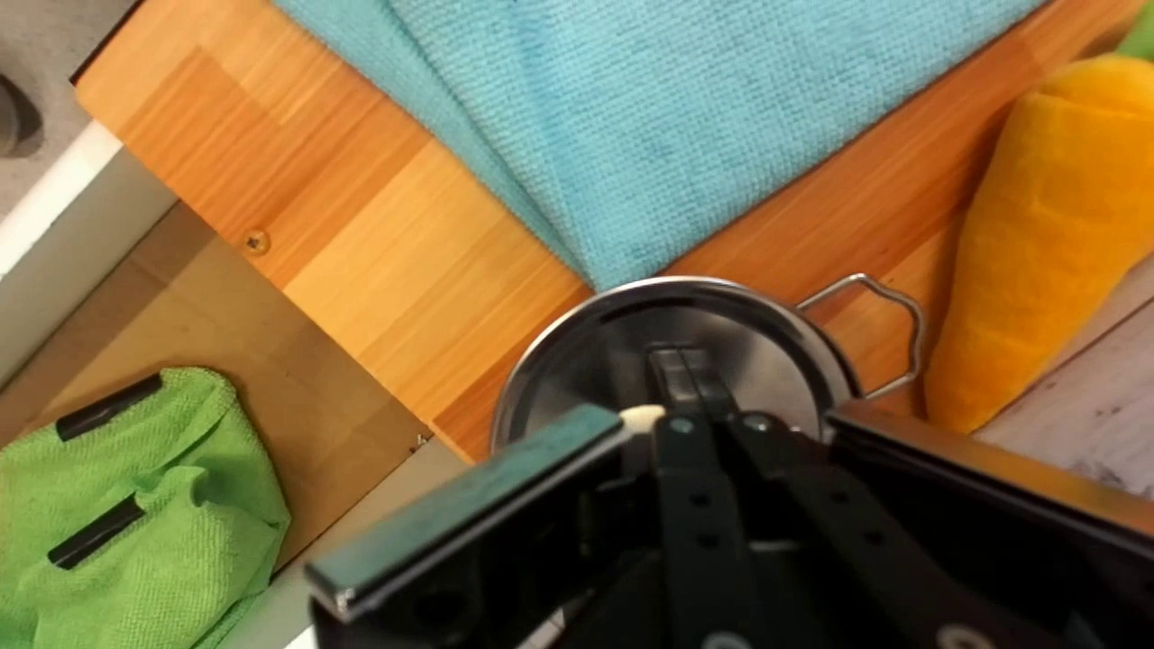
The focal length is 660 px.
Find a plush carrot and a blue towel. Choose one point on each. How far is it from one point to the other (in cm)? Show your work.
Plush carrot: at (1059, 219), depth ≈ 17.3 cm
Blue towel: at (635, 114), depth ≈ 17.9 cm
Difference across the image ≈ 11.4 cm
Depth difference = 17.9 - 17.3 = 0.6 cm
Straight-line distance = √(difference across the image² + depth difference²) = √(11.4² + 0.6²) = 11.4 cm
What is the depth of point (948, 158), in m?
0.200
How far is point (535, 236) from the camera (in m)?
0.201
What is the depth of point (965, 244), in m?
0.198
